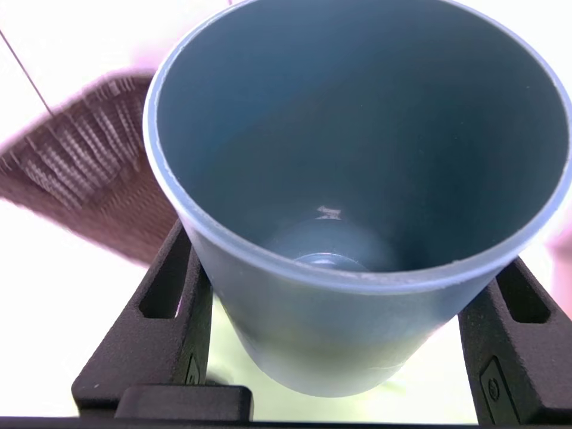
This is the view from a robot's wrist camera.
Need depth of the cup at (362, 179) from the camera. Give it in cm.
Answer:
13.6
How far does pixel (52, 44) lie from the point of view of this shot (cm)?
Answer:
49.2
Depth of pixel (553, 392) from the viewer (cm)?
Answer:
6.4
Let me check the distance from pixel (52, 44) to the cup at (362, 179). Give it in cm.
Answer:
52.1
